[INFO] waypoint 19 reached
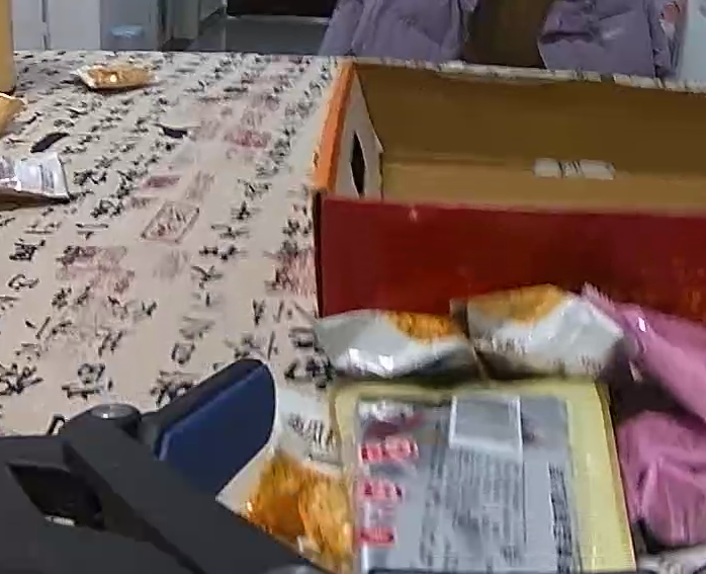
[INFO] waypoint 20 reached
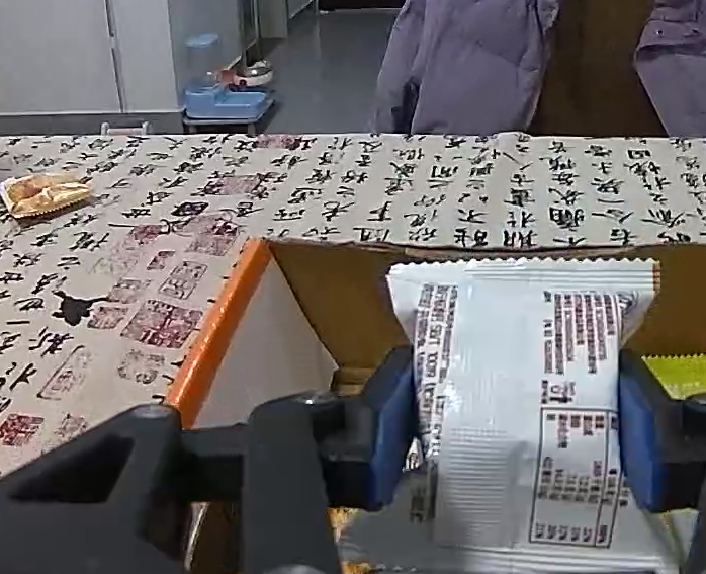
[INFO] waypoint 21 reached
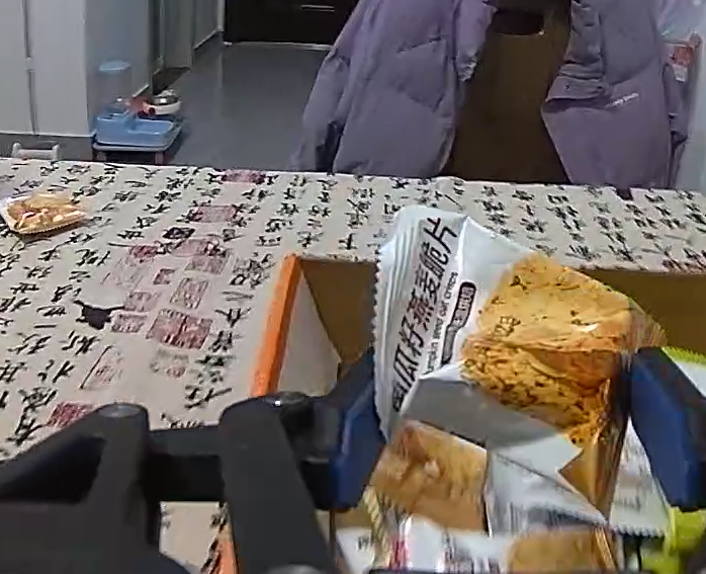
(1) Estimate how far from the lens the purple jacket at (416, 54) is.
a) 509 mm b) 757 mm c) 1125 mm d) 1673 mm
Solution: c
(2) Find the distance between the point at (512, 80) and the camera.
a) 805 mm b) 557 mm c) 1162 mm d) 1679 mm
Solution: c
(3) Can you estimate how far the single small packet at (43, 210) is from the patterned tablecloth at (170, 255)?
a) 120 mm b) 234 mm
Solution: a
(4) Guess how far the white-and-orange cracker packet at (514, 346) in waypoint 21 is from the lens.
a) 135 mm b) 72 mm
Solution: a
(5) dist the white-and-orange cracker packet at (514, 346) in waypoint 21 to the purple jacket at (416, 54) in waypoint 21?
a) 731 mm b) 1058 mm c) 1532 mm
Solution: b
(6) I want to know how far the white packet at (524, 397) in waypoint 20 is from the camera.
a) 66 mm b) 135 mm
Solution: b
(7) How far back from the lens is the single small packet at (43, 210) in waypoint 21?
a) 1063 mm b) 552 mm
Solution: b
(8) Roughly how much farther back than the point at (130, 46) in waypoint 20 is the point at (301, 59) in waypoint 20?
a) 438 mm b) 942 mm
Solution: b
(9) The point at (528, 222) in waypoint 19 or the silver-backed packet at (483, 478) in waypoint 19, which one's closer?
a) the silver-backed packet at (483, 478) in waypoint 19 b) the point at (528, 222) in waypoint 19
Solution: a
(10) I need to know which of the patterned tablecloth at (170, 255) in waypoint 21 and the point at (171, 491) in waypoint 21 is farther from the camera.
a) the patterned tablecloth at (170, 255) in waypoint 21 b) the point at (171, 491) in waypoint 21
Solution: a
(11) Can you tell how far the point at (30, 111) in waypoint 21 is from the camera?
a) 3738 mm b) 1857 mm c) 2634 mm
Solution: c
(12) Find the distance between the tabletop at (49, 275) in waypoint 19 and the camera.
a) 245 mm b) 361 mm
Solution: b
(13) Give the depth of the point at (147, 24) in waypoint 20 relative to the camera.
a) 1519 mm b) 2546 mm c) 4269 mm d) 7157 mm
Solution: b
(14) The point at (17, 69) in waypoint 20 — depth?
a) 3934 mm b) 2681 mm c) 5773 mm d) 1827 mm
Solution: b
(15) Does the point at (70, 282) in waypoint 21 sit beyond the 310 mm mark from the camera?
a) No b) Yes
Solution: b
